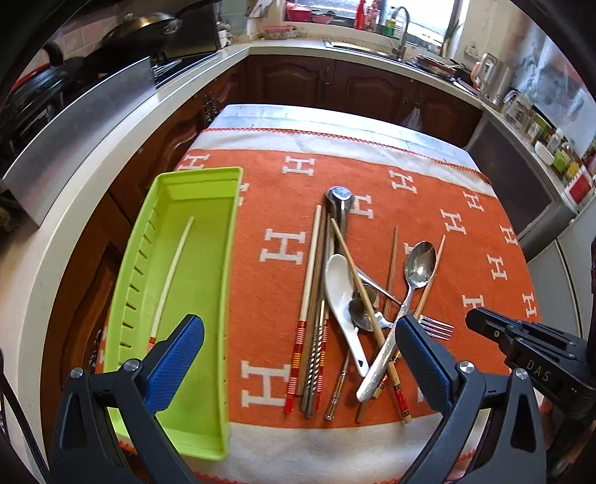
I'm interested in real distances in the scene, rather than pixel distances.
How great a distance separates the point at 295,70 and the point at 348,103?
0.265 m

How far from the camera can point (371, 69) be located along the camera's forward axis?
66.8cm

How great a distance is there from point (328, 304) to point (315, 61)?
92.2cm

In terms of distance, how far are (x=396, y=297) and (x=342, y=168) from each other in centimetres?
21.7

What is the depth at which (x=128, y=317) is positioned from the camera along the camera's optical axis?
177mm

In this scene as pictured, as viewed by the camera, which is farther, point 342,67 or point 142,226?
point 342,67

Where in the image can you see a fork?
(436, 328)

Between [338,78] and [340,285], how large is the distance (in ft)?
2.956

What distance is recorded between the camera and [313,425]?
0.164m

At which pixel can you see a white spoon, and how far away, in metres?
[339,294], 0.224 metres

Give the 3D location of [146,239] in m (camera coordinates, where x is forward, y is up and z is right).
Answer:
(0.226, 0.016, -0.175)

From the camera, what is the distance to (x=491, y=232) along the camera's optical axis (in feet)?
1.018

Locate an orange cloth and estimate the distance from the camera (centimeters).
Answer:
(466, 261), 27.0 centimeters

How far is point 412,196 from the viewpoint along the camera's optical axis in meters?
0.325

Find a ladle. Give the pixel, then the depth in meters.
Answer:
(341,212), 0.265 meters

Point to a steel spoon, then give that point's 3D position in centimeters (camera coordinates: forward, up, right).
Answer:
(417,272), at (24.3, -2.3, 14.3)

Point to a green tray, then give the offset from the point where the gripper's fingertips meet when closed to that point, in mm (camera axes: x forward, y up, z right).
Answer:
[209,261], offset (111, 26, -97)

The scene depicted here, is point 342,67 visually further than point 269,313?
Yes

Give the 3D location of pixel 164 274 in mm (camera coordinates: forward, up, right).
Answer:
(226, -25, -148)

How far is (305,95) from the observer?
80.1 cm

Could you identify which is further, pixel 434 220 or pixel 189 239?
pixel 434 220

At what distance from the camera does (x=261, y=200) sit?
0.293 metres

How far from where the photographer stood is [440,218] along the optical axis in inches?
12.13
